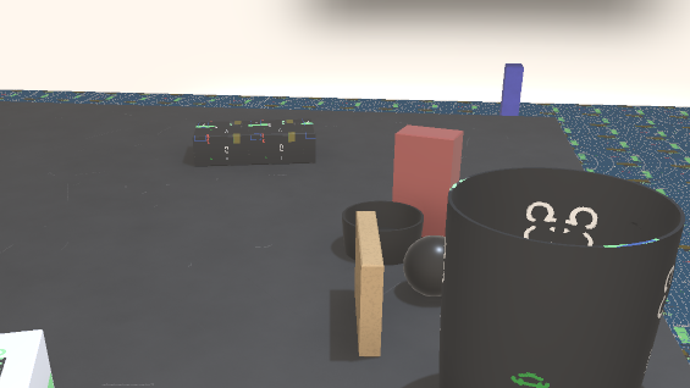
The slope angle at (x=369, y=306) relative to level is 90°.
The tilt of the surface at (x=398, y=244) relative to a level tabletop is 85°.
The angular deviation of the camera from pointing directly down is 70°.
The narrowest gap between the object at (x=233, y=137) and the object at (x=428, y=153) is 17.2cm.
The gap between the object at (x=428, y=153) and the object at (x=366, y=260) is 10.0cm.
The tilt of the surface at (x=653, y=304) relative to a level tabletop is 88°.
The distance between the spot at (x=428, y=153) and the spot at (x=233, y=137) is 25.1cm.
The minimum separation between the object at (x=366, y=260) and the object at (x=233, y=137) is 28.2cm.
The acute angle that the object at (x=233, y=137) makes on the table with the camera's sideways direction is 6°.
